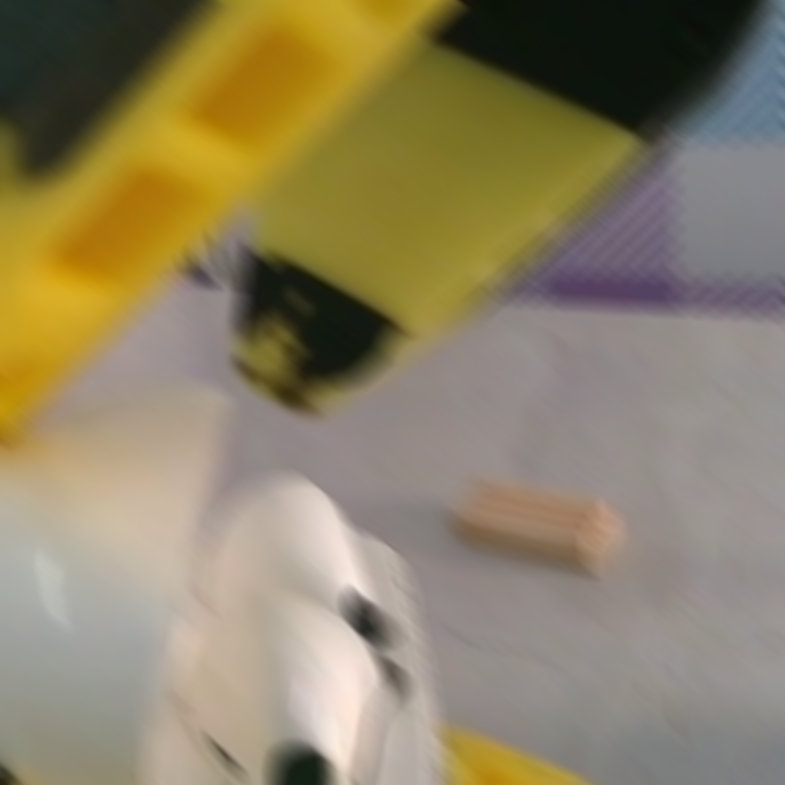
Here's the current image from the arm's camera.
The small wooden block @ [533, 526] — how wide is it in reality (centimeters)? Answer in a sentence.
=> That'd be about 3.0 cm.
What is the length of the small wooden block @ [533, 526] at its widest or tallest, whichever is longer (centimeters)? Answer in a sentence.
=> I make the small wooden block @ [533, 526] about 6.2 cm.
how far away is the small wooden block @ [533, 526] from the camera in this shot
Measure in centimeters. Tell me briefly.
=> About 39.7 cm.
